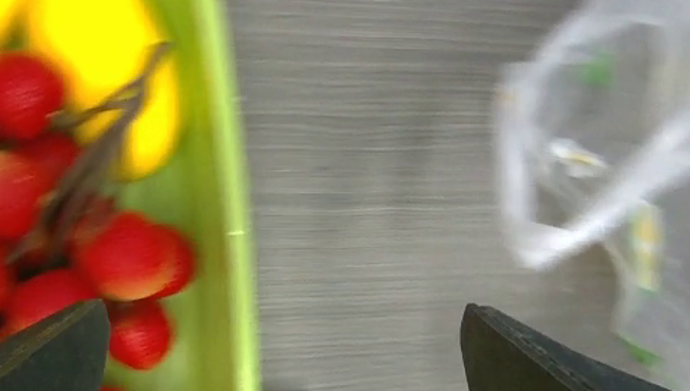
From the lens, the spot at (x=202, y=137) is about 296 mm away.
The spot at (x=581, y=300) sits 409 mm from the camera.
Taking depth into account, the spot at (x=0, y=267) and the spot at (x=59, y=68) are 95 mm apart.
A straight line from the spot at (x=581, y=300) to the spot at (x=146, y=342) would be 274 mm long.
The spot at (x=477, y=357) and the spot at (x=59, y=68) differ in depth, and the closer of them is the spot at (x=477, y=357).
The range from the camera to the spot at (x=146, y=342) is 294 mm.
